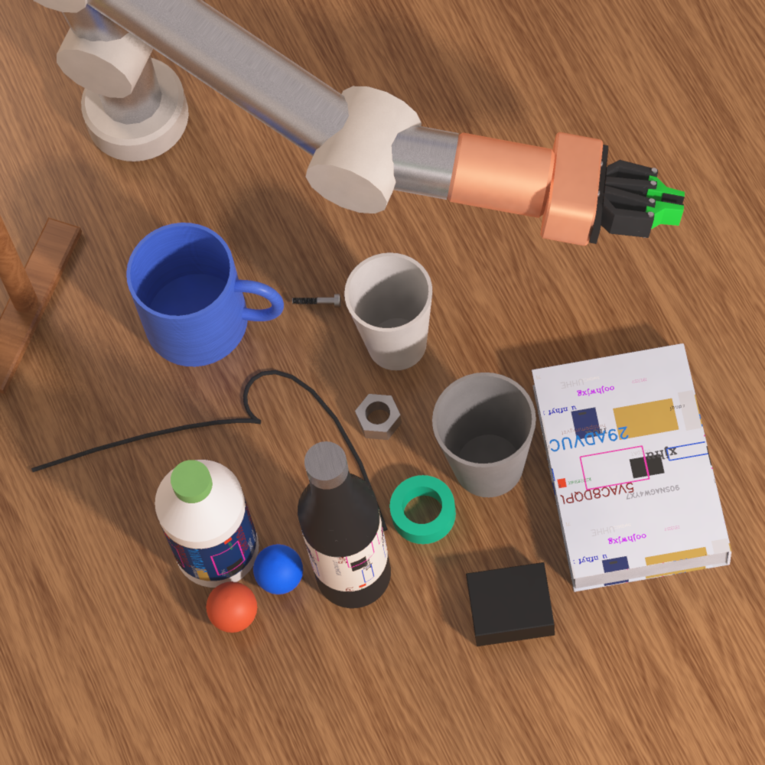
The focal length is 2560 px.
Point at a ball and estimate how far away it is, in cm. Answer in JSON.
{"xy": [278, 569], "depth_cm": 199.5}
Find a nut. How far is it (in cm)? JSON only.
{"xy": [373, 405], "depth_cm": 207.7}
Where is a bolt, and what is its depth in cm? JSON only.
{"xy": [319, 301], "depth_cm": 212.2}
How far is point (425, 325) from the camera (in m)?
2.04
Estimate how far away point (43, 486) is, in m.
2.08
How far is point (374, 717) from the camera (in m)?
1.98
